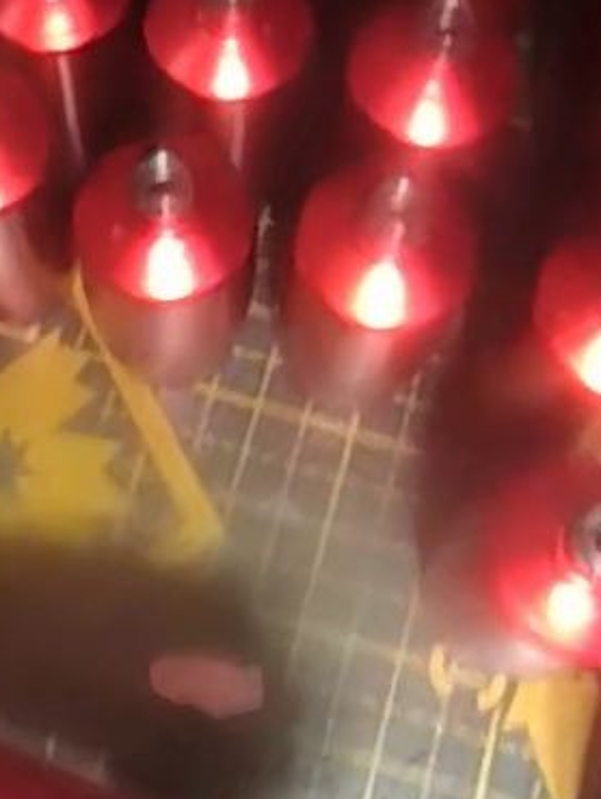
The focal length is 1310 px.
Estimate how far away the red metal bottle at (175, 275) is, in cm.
64.5
